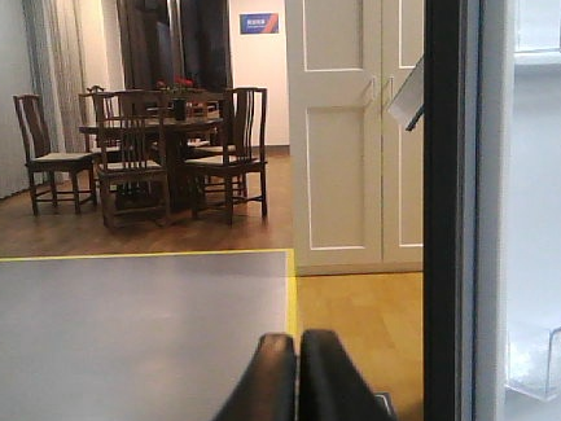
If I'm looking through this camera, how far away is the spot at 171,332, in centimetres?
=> Roughly 289 centimetres from the viewpoint.
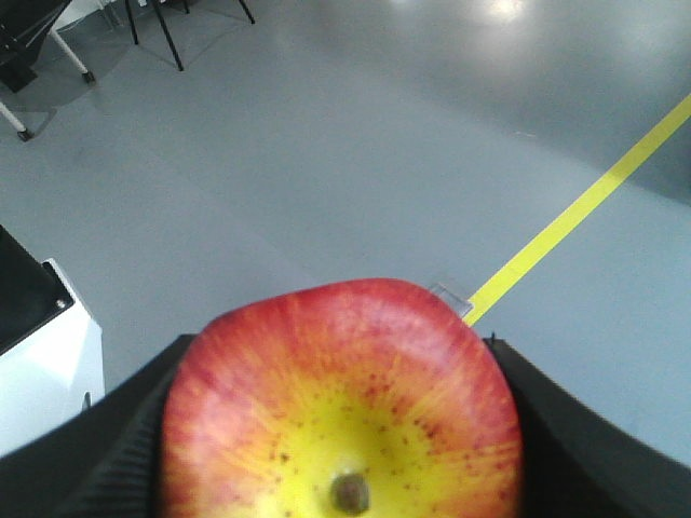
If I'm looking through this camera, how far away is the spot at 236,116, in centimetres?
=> Roughly 219 centimetres from the viewpoint.
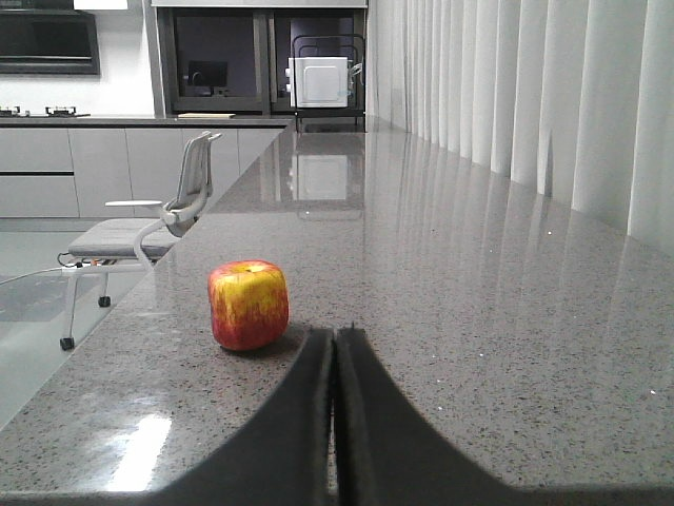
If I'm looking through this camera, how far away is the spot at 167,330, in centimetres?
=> Roughly 46 centimetres from the viewpoint.
